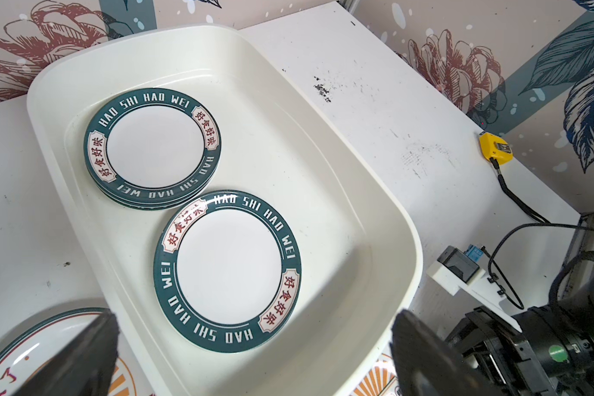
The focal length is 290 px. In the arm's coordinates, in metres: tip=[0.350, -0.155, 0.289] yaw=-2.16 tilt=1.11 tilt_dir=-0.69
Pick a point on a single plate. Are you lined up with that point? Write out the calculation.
Single plate: at (227, 268)
Where the gripper would land if it went straight down: (200, 364)
Gap right in the image ≈ 0.022 m
Gap up in the image ≈ 0.094 m
Image right, in the arm's axes = (cos(yaw), sin(yaw)) = (cos(-2.16), sin(-2.16)) = (-0.556, -0.831)
Image up, in the arm's axes = (-sin(yaw), cos(yaw)) = (0.831, -0.556)
Move = gap right × image right + gap up × image up = 0.022 × (-0.556, -0.831) + 0.094 × (0.831, -0.556) = (0.066, -0.071) m
New position = tip + move = (0.350, -0.155) + (0.066, -0.071) = (0.416, -0.226) m
Distance to move = √(0.066² + (-0.071)²) = 0.097 m
Lined up (within 0.02 m)? 0.097 ≥ 0.02, so no
